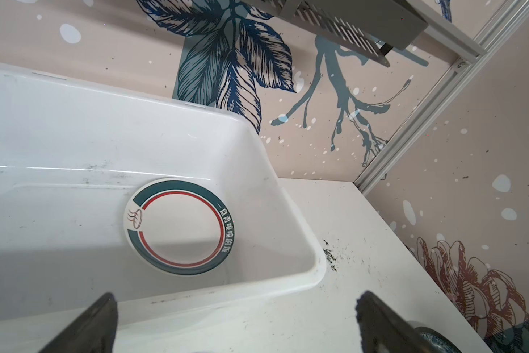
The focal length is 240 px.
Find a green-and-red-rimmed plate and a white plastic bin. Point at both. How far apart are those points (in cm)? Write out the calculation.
Green-and-red-rimmed plate: at (178, 221), depth ~ 41.1 cm
White plastic bin: at (24, 153), depth ~ 36.8 cm
Gap across the image ~ 24.6 cm
Depth gap = 41.1 - 36.8 = 4.3 cm
Straight-line distance = sqrt(gap across the image**2 + depth gap**2) = sqrt(24.6**2 + 4.3**2) = 25.0 cm
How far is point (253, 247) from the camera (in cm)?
39.1
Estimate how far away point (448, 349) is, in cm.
43.1
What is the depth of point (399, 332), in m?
0.072
